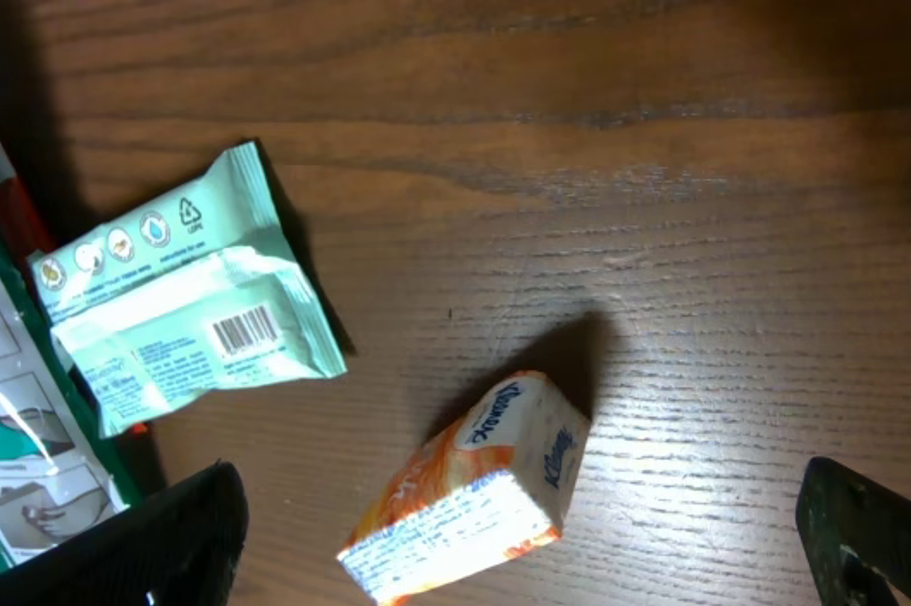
Along where the gripper points, the separation between its tips and the orange pocket tissue pack is 0.036 m.
From the look of it, the teal packet seen at column 181, row 303 is 0.204 m from the camera.
Relative to the jaws, the side-to-side position of the orange pocket tissue pack is 0.010 m to the left.
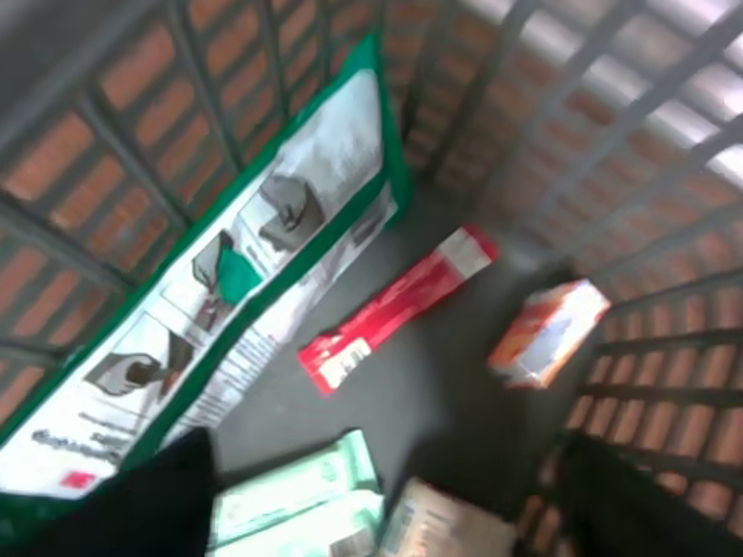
Along where the gripper points, the separation between its tips and the green pouch seen at column 152, row 384 is 0.112 m.
Relative to the jaws, the side-to-side position of the green pouch seen at column 152, row 384 is 0.104 m to the left.
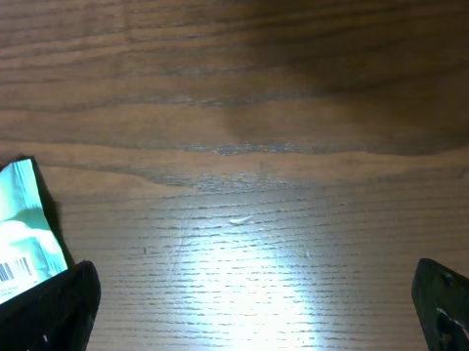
Along where the gripper points, the separation between its tips and the teal packet is 0.073 m.
Relative to the jaws, the side-to-side position of the teal packet is 0.144 m to the left.
